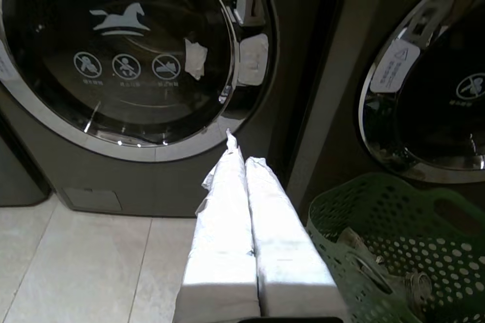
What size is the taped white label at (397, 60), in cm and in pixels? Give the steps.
Physical size ~ 9.1 cm
Edge pixels: (380, 92), (408, 42)
Apparent size = sqrt((408 - 380)**2 + (92 - 42)**2) = 57 px
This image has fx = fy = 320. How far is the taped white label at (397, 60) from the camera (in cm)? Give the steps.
Distance from the camera = focal length * physical size / apparent size = 320 * 9.1 / 57 = 51.1 cm
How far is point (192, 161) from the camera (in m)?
0.799
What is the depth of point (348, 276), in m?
0.645
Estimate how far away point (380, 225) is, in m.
0.855
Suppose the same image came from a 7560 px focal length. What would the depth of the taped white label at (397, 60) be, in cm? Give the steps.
Distance from the camera = focal length * physical size / apparent size = 7560 * 9.1 / 57 = 1206.9 cm
